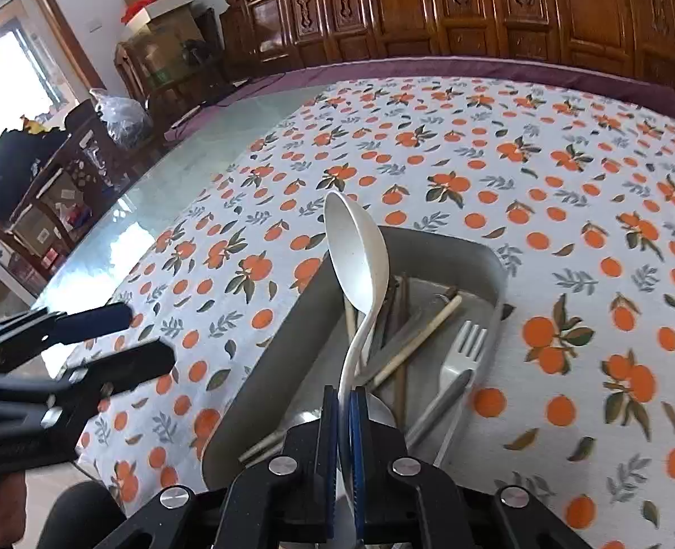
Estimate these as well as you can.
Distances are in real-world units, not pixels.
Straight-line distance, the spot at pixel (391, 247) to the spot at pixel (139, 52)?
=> ~200.0 cm
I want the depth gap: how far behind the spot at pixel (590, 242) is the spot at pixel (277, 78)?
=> ~119.4 cm
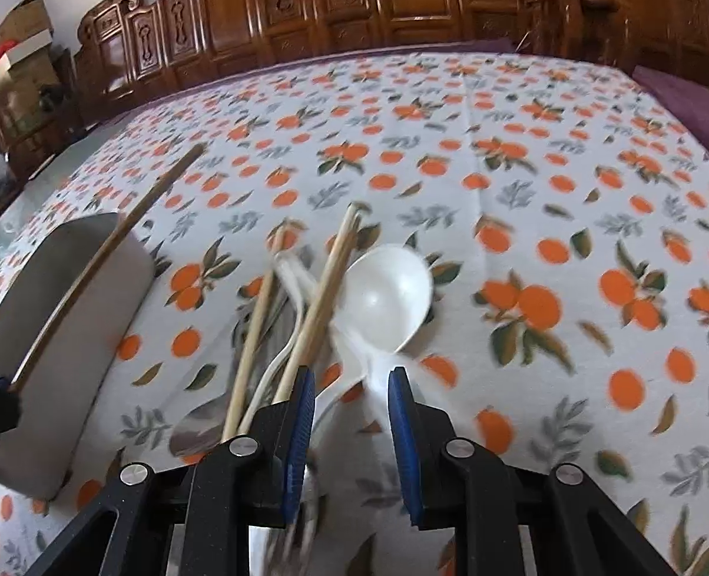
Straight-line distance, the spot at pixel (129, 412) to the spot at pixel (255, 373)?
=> ~8.6 cm
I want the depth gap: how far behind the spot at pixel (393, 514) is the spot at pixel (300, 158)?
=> ~19.5 cm
